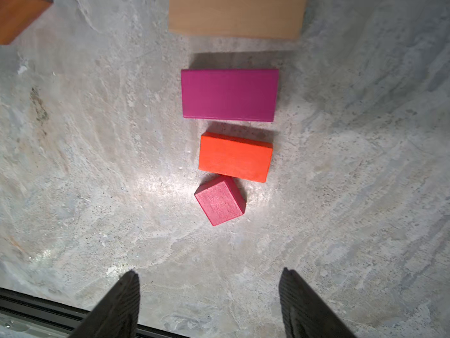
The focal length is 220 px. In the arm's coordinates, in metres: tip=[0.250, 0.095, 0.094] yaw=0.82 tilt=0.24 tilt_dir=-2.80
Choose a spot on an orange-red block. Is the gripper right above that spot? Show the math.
Orange-red block: pixel (235, 156)
Where the gripper would land: (228, 209)
Error right in the picture ≈ 0.003 m
Error up in the picture ≈ 0.041 m
Picture right, in the arm's axes = (cos(yaw), sin(yaw)) = (cos(0.82), sin(0.82)) = (0.682, 0.731)
Picture up, in the arm's axes = (-sin(yaw), cos(yaw)) = (-0.731, 0.682)
Move = error right × picture right + error up × picture up = 0.003 × (0.682, 0.731) + 0.041 × (-0.731, 0.682) = (-0.028, 0.030) m
Target = tip + move = (0.250, 0.095) + (-0.028, 0.030) = (0.222, 0.125) m
Distance to move = √((-0.028)² + 0.030²) = 0.041 m
Lined up (within 0.02 m)? 0.041 ≥ 0.02, so no
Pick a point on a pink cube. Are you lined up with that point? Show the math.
Pink cube: pixel (220, 200)
Where the gripper would land: (228, 209)
Error right in the picture ≈ -0.007 m
Error up in the picture ≈ 0.007 m
Picture right, in the arm's axes = (cos(yaw), sin(yaw)) = (cos(0.82), sin(0.82)) = (0.682, 0.731)
Picture up, in the arm's axes = (-sin(yaw), cos(yaw)) = (-0.731, 0.682)
Move = error right × picture right + error up × picture up = -0.007 × (0.682, 0.731) + 0.007 × (-0.731, 0.682) = (-0.010, 0.000) m
Target = tip + move = (0.250, 0.095) + (-0.010, 0.000) = (0.240, 0.095) m
Distance to move = √((-0.010)² + 0.000²) = 0.010 m
Lined up (within 0.02 m)? 0.010 < 0.02, so yes
